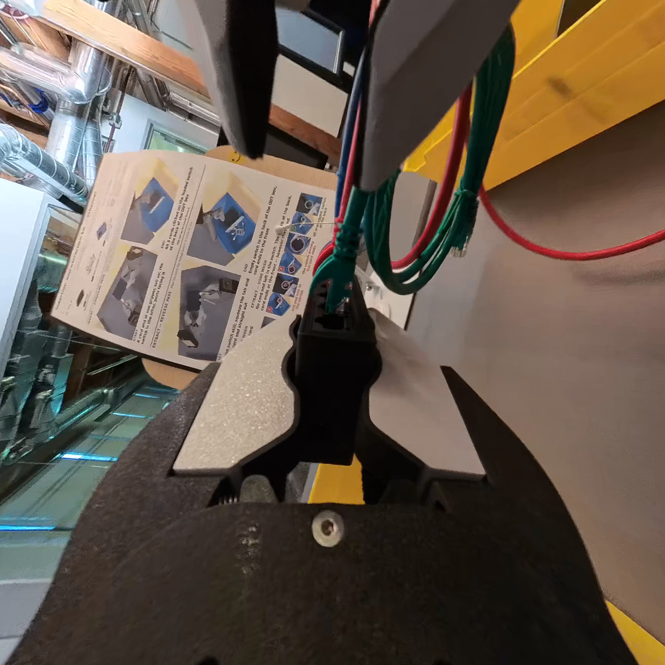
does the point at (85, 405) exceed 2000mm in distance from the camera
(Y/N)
Y
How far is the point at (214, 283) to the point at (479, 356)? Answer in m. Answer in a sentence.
A string stretched from the point at (214, 283) to the point at (479, 356) would measure 0.339m.
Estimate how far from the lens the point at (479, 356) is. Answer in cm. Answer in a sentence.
In this image, the depth of the point at (479, 356) is roughly 29.2cm.
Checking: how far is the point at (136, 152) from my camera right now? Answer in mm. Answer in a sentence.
The z-distance from the camera to the point at (136, 152) is 421mm.
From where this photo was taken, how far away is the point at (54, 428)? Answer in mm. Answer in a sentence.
Relative to the camera, the point at (54, 428) sits at a depth of 3660mm.
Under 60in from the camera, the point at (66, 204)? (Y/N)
N
